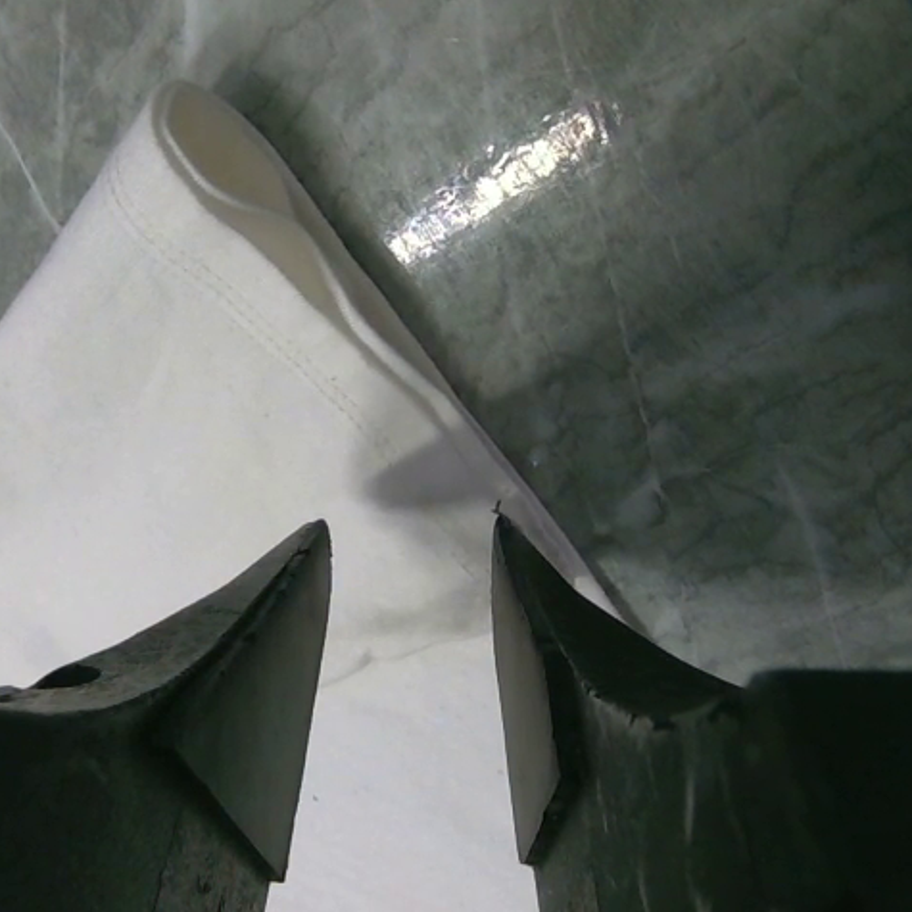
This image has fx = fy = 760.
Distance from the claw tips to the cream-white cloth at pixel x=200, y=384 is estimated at 2.2 inches.
